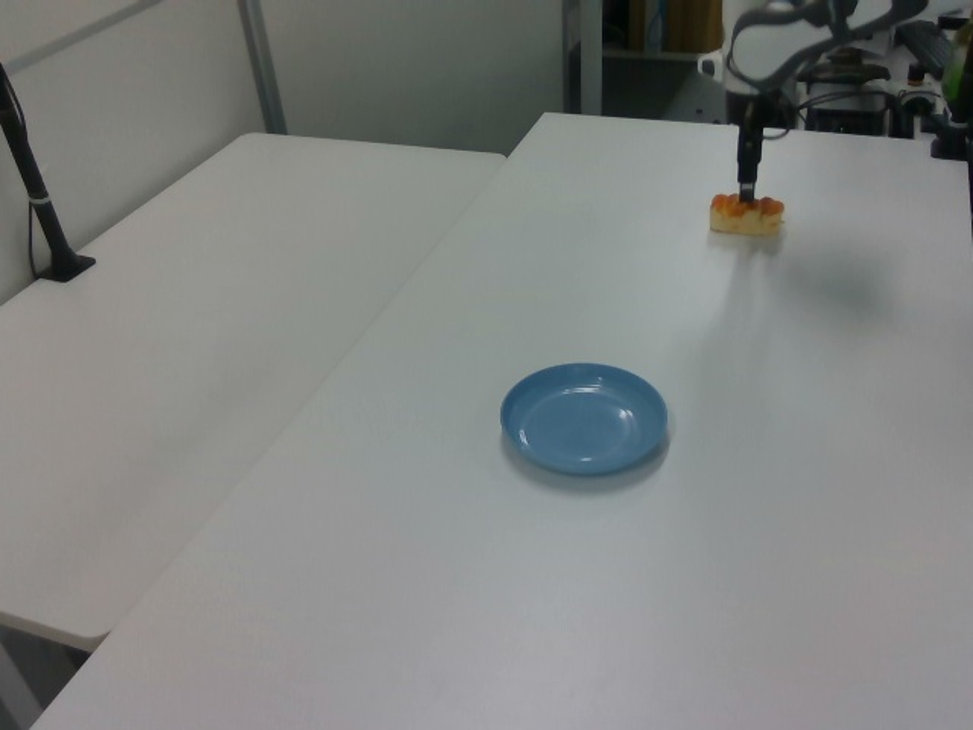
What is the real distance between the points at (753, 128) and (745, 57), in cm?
19.6
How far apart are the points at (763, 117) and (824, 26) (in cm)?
25.3
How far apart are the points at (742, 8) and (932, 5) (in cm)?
27.6
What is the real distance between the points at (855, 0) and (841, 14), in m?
0.021
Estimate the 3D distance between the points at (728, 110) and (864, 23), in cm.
30.7
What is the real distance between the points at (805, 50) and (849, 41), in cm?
5.4
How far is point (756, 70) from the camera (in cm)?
116.3
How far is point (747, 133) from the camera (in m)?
1.350
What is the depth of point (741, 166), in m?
1.350
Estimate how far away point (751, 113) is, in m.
1.329
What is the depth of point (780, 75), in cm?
115.5
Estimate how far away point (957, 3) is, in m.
1.012
